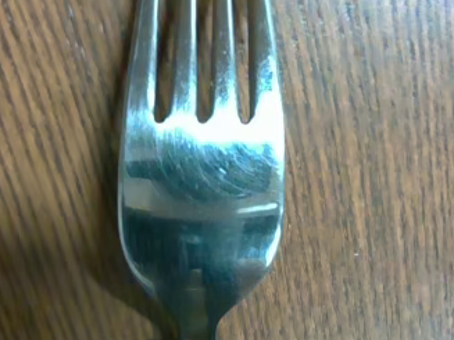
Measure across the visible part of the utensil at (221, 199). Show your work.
Actual span ≈ 3.1 cm
Edges: (118, 199), (283, 199)
Span in pixels = 283 - 118 = 165 px
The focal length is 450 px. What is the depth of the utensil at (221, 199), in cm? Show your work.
Distance = focal length · actual span / span in pixels = 450 · 3.1 / 165 = 8.5 cm
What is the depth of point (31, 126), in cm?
8.5
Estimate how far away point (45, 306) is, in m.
0.093
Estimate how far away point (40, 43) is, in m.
0.081
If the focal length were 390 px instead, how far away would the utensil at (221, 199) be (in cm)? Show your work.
Distance = focal length · actual span / span in pixels = 390 · 3.1 / 165 = 7.3 cm
